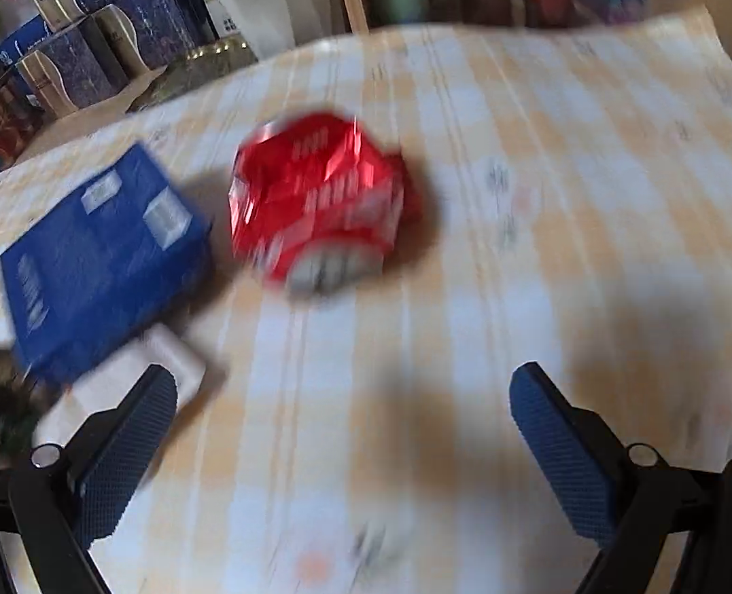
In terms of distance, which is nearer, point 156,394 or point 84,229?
point 156,394

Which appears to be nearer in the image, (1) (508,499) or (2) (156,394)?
(2) (156,394)

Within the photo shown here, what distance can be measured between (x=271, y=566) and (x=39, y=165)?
601 mm

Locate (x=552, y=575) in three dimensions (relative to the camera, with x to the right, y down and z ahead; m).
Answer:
(0.079, 0.120, 0.135)

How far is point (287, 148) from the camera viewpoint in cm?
21.5

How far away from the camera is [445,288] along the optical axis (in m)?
0.224

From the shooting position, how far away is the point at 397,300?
0.225m

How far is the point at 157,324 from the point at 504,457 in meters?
0.201

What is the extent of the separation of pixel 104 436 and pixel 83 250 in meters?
0.205

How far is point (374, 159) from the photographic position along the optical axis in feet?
0.700

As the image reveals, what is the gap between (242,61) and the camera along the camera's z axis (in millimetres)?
525

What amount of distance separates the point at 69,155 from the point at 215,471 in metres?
0.484

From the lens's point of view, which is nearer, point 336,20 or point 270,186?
point 270,186

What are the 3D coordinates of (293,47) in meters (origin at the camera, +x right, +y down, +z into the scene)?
(-0.085, -0.298, 0.433)

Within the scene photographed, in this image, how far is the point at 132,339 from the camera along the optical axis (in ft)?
0.718

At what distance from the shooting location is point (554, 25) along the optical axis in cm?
39.5

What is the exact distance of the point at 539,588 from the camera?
13.3 cm

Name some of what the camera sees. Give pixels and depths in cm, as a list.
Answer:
- checked tablecloth (616, 226): 22.3 cm
- crushed red can (321, 199): 20.7 cm
